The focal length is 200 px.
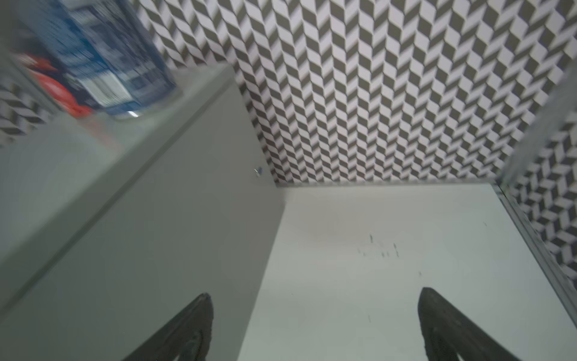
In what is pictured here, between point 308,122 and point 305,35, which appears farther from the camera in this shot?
point 308,122

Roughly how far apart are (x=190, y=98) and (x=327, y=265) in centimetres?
38.2

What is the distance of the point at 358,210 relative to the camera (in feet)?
1.758

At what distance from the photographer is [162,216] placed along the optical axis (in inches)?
8.46

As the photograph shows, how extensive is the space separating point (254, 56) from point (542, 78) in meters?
0.555

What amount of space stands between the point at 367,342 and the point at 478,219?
0.370 metres

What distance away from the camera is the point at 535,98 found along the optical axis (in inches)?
16.01

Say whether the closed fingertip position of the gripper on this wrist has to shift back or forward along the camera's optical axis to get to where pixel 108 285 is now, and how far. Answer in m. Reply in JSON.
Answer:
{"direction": "forward", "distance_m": 0.075}

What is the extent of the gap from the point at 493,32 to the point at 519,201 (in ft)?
1.276

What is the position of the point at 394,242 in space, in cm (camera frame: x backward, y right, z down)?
(-46.6, 19.1, 10.8)

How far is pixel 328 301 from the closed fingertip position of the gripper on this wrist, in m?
0.350

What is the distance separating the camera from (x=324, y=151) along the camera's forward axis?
1.826 feet

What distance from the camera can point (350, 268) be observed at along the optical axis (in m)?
0.442

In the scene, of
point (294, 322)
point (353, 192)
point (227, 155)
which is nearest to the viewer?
point (227, 155)

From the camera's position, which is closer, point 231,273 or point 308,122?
point 231,273

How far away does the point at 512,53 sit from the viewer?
1.177 feet

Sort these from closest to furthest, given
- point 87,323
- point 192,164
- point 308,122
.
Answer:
point 87,323
point 192,164
point 308,122

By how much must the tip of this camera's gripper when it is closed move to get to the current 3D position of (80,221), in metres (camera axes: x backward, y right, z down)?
(-0.058, -0.174, -0.030)

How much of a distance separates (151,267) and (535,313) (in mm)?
583

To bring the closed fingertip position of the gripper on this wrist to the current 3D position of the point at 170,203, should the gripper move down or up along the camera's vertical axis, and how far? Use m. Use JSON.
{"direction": "up", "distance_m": 0.038}

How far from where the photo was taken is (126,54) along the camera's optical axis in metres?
0.194

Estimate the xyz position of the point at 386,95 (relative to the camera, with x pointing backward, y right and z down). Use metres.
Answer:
(-0.430, 0.159, -0.195)

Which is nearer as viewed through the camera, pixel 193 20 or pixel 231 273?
pixel 231 273

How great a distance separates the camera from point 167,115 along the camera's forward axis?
22.2 cm

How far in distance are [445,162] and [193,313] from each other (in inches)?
24.40

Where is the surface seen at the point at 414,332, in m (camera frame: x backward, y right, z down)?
(-0.354, 0.180, 0.230)

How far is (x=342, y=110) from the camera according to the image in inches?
18.42
